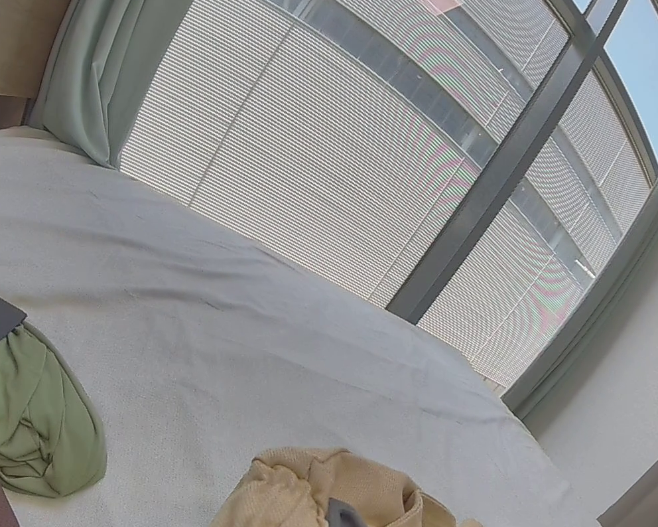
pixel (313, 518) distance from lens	64 mm
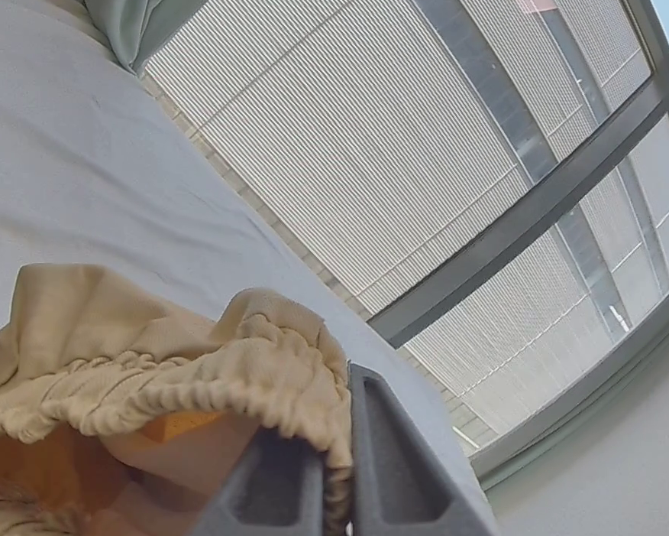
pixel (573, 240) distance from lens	1505 mm
